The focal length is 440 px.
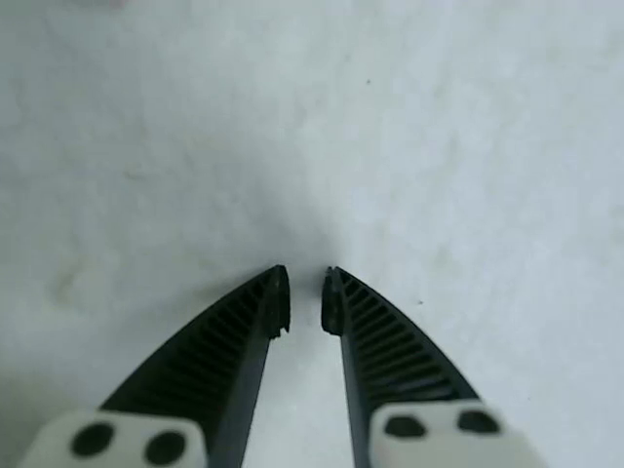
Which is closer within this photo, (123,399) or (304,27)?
(123,399)

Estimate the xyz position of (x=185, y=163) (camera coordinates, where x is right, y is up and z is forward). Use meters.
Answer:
(-0.040, 0.021, 0.130)

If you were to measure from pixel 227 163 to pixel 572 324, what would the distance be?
142 millimetres

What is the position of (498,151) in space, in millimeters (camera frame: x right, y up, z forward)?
(58, 27, 145)

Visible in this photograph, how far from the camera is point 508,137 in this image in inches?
5.69

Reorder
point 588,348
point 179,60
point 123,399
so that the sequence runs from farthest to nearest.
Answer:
point 588,348 > point 179,60 > point 123,399

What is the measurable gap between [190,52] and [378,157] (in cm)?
6.3

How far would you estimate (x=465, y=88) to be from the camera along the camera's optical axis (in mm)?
138

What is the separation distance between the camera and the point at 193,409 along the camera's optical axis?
3.38 inches

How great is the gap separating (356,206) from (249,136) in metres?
0.04

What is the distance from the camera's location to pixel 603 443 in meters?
0.19

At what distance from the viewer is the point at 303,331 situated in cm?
14.9

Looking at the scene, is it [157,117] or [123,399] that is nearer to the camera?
[123,399]

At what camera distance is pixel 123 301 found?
13.6 centimetres

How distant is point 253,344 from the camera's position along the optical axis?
108 mm

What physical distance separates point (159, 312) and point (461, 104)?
11.5cm

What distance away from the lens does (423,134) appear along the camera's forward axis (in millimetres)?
140

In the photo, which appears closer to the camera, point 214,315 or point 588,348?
point 214,315

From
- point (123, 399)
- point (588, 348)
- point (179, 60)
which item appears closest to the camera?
point (123, 399)

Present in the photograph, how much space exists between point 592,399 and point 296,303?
0.13 metres

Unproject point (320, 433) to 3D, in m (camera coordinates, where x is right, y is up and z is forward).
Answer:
(0.000, -0.073, 0.162)

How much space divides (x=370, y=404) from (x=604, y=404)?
15.3 cm

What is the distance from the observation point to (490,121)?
14.2cm
